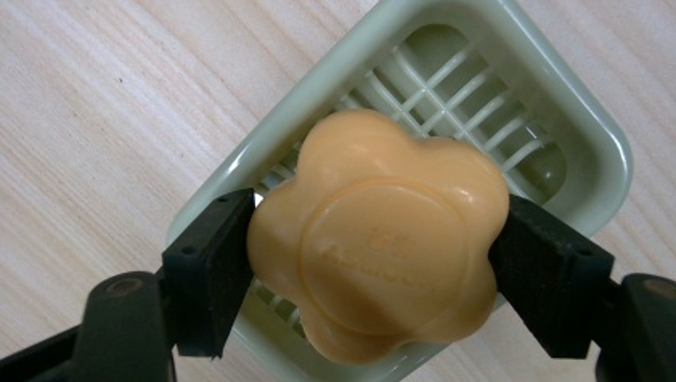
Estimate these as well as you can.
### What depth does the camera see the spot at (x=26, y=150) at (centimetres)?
13.4

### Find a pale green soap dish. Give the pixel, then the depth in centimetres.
(x=562, y=103), 8.6 cm

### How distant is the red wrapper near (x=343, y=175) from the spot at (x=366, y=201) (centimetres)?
Not visible.

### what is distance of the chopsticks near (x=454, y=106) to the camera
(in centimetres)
Not visible.

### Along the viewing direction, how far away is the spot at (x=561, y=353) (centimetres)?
7.0

